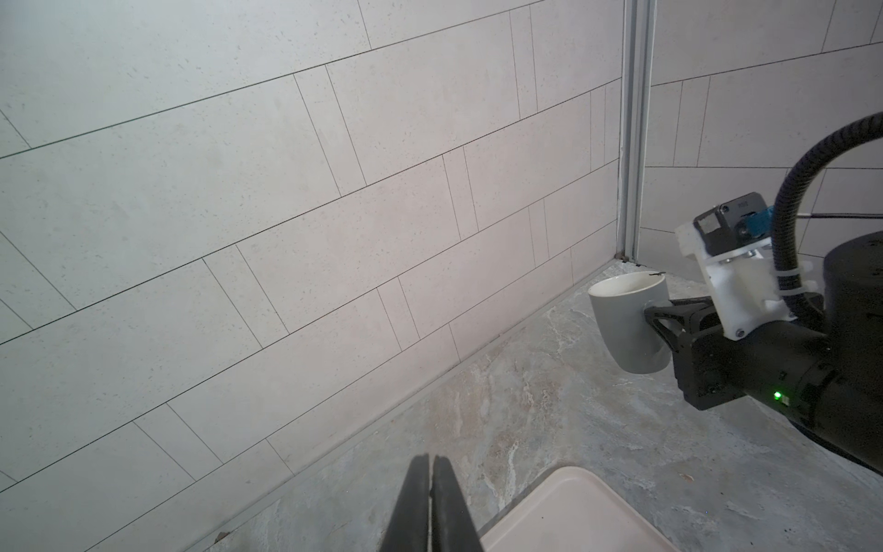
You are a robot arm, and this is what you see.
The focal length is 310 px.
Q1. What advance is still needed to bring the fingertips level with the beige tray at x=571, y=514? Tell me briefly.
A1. About 134 mm.

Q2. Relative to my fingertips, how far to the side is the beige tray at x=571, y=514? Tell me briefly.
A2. Looks like 160 mm right.

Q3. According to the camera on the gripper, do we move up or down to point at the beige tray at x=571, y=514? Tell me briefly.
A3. Shift down.

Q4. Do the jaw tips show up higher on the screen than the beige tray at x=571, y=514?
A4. Yes.

